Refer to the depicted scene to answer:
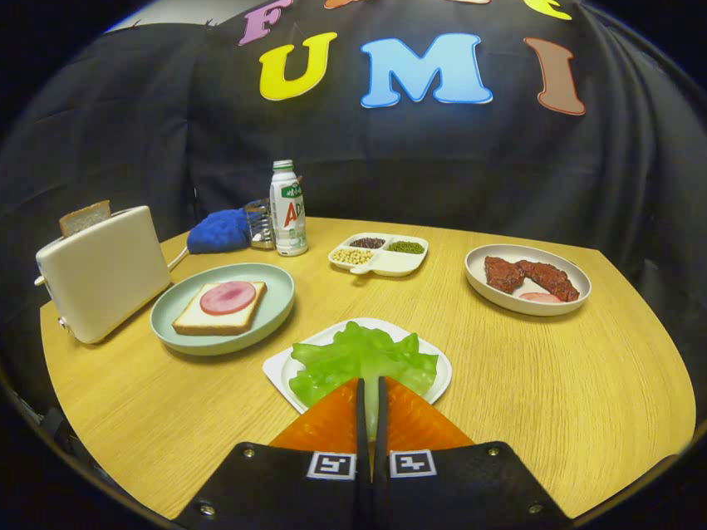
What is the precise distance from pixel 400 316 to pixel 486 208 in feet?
1.652

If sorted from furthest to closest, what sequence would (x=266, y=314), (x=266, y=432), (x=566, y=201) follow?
(x=566, y=201)
(x=266, y=314)
(x=266, y=432)

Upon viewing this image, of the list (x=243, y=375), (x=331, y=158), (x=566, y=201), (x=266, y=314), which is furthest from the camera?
(x=331, y=158)

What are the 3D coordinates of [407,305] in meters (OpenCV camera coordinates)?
(0.065, 0.056, 0.320)

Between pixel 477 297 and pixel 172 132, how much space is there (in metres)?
1.291

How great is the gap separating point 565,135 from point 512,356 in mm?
655

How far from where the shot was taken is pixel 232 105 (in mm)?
847

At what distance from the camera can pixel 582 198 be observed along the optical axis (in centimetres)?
48.4

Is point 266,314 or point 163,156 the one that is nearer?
point 266,314

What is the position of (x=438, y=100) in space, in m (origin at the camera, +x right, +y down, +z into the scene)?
(0.215, -0.513, 0.579)

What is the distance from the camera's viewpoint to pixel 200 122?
947 mm

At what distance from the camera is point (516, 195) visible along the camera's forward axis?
58.2cm

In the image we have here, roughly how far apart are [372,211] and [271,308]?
56.4 cm

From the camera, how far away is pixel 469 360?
22.2 centimetres

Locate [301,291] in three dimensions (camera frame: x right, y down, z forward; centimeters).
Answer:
(-7.2, 4.1, 36.8)

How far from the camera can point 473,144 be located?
59.2cm

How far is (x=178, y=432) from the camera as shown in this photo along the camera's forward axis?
0.147m

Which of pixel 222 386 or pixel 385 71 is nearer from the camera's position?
pixel 222 386

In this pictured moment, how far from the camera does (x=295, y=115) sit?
766 mm

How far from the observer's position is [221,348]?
225 millimetres

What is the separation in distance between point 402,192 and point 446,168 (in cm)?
14.8

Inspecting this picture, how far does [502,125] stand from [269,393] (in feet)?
2.530

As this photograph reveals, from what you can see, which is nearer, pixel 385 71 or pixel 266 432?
pixel 266 432
